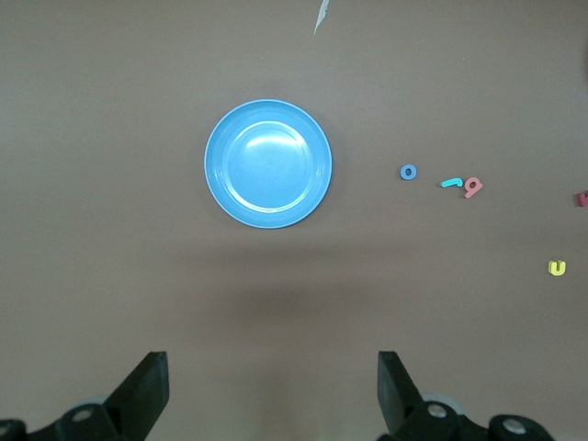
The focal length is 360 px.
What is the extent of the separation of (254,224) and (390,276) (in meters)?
0.247

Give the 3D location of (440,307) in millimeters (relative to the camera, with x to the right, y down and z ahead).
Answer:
(248, 143, 613)

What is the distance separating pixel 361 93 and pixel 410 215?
211mm

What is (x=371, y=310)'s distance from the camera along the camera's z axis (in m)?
0.614

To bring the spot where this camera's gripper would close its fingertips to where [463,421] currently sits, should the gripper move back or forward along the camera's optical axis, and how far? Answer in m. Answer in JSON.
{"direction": "back", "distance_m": 0.062}

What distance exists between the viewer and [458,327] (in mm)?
619

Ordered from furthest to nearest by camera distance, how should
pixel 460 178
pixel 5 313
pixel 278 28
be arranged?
pixel 5 313 → pixel 460 178 → pixel 278 28

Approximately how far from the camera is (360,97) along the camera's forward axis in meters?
0.557

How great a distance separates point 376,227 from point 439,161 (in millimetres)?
147

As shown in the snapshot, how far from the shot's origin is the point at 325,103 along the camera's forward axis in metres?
0.559

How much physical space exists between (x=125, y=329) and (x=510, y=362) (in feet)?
2.249

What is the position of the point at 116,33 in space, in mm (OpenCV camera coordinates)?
(-278, -294, 543)

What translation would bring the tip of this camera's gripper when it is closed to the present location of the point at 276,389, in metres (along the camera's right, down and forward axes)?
(-0.027, 0.234, 0.475)

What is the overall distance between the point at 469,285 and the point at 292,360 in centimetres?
33.4

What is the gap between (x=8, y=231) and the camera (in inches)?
23.47

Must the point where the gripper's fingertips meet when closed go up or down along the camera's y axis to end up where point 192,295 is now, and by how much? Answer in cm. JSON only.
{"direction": "down", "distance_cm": 6.0}

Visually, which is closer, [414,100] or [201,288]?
[414,100]

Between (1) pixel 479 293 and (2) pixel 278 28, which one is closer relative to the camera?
(2) pixel 278 28

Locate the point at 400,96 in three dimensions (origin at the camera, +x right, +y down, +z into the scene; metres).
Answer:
(0.162, -0.200, 0.555)

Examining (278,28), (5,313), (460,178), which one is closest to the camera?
(278,28)

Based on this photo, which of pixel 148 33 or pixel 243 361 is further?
pixel 243 361

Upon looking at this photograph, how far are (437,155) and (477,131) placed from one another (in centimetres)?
7.2

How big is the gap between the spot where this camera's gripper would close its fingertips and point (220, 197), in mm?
432

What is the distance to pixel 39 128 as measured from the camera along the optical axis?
0.568 meters

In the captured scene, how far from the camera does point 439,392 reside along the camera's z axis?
2.097 feet

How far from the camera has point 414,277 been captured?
0.604m

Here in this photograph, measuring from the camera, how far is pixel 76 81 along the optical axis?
0.555m
